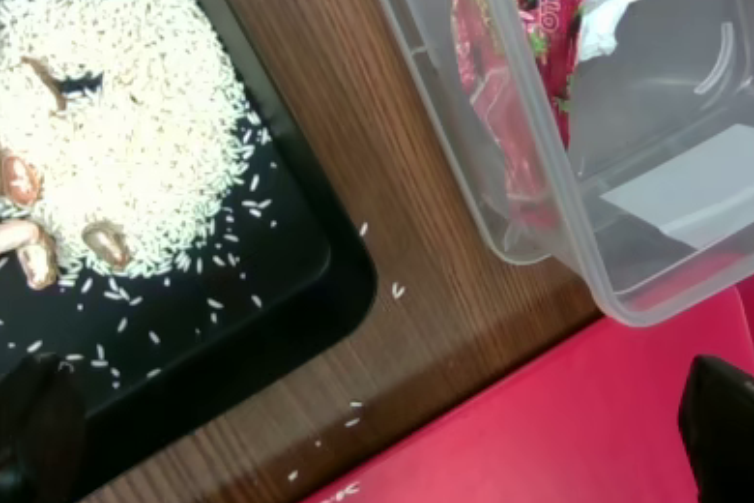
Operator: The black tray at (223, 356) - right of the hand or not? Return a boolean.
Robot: False
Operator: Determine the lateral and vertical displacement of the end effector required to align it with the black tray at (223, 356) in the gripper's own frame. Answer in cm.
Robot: 7.0 cm to the left, 12.3 cm down
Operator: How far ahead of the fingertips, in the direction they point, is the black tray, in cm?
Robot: 13.8 cm
